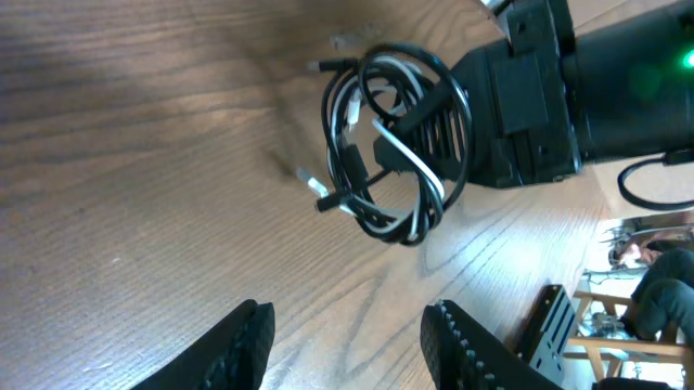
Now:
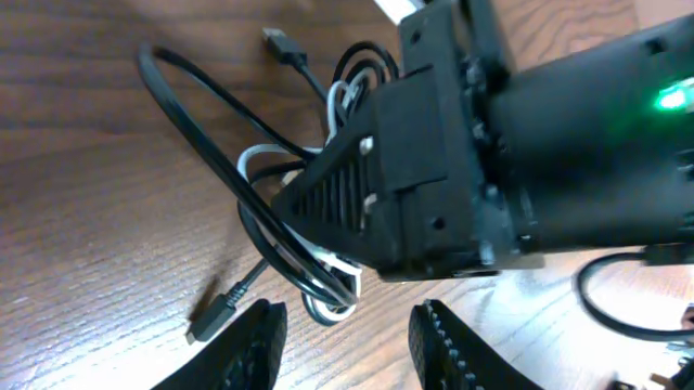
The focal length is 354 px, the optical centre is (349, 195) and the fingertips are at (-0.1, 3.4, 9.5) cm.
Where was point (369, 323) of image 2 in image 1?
[338, 258]
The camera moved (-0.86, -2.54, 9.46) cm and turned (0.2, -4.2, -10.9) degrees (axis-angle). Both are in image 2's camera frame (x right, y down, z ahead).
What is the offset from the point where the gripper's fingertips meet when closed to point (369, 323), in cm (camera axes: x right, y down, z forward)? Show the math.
Same point in image 1: (338, 258)
Lens distortion: small
With the camera's turn undone = (338, 258) rotated by (-0.2, 4.2, 10.9) degrees = (352, 258)
Disparity in y = 258 − 323 = -65 px
Pixels from centre = 258 − 195 = 63 px
Depth = (focal length × move down − pixels from centre × move ahead) ÷ disparity = (354 × (-2.54) − 63 × 9.46) ÷ (-65) = (-899.16 − 595.98) ÷ (-65) = -1495.14 ÷ (-65) = 23.0 cm
Right of the camera = (x − centre x) × depth ÷ focal length = (369 − 349) × 23.0 ÷ 354 = 1.3 cm
Down from the camera = (y − centre y) × depth ÷ focal length = (323 − 195) × 23.0 ÷ 354 = 8.3 cm
Offset = (right, down, depth) − fingertips = (1.3, 8.3, 23.0) − (-0.1, 3.4, 9.5) = (1.4, 4.9, 13.5) cm
If I closed now, would that point be between the fingertips? no
